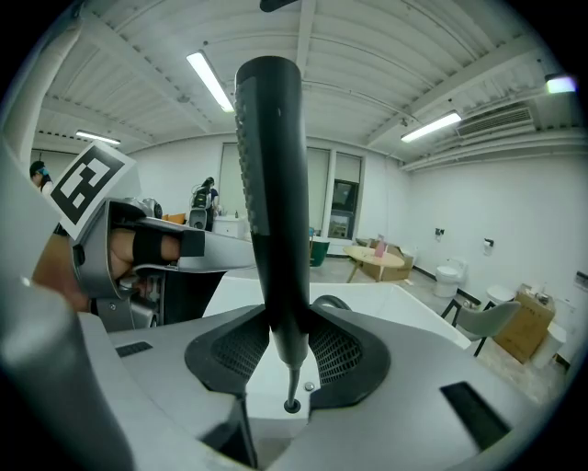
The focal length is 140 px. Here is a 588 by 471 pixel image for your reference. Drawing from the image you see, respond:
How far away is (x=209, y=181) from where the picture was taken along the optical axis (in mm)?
2089

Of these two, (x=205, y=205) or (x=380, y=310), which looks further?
(x=205, y=205)

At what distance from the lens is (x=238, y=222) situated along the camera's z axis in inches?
100.47

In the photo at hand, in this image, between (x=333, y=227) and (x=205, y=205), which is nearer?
(x=205, y=205)

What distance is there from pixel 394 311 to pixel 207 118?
404.1 centimetres

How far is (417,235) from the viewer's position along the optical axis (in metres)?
2.73

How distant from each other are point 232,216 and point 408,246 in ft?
14.09

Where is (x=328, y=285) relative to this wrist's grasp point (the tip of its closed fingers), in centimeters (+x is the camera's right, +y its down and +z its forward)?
(24.9, 27.9, 79.5)

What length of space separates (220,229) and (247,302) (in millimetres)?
2096

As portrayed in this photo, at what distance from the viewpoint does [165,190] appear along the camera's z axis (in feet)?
8.86

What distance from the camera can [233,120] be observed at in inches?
88.25

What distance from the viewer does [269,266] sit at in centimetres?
7.0

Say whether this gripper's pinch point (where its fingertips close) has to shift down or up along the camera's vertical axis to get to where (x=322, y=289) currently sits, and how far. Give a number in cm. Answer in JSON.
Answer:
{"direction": "down", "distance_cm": 29.9}

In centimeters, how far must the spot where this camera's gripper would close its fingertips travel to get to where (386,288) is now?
114.3

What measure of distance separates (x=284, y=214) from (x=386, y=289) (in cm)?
119.3

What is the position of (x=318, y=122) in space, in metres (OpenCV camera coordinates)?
(0.513, -2.289, 2.318)

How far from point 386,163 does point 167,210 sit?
5.64 m

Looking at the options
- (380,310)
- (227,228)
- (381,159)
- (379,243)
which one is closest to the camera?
(380,310)

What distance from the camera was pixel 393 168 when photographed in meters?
2.91

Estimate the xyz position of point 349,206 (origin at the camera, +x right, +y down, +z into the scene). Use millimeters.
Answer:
(1395, -743, 3240)

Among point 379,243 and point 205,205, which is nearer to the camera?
point 379,243

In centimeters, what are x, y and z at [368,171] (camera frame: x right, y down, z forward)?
(182.0, -156.0, 291.5)

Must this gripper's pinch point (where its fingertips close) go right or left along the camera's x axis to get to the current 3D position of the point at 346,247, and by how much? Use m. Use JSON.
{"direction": "right", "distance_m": 0.562}

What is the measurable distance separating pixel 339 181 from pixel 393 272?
2286 mm

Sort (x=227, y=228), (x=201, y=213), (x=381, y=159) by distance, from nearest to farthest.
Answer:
(x=201, y=213)
(x=227, y=228)
(x=381, y=159)

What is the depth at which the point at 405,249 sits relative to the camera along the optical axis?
9.234 ft

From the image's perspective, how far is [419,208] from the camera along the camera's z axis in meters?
2.68
